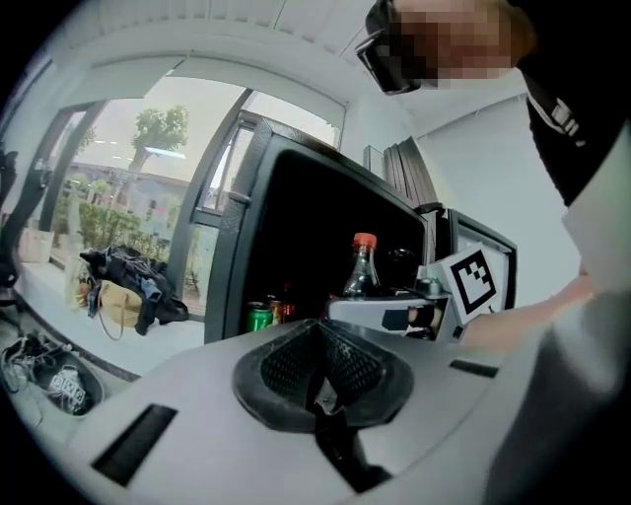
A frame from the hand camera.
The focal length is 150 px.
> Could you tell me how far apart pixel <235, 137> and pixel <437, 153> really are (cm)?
206.0 centimetres.
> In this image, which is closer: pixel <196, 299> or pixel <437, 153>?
Pixel <196, 299>.
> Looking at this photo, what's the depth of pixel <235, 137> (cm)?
89.0 centimetres.
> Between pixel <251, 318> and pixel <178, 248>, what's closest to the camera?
Pixel <251, 318>.
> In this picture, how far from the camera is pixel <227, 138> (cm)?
79.1 centimetres.
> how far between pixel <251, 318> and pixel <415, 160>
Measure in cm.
102.6 centimetres.
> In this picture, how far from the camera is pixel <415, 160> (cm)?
67.5 centimetres.
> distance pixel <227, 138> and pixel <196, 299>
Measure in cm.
109.4 centimetres.
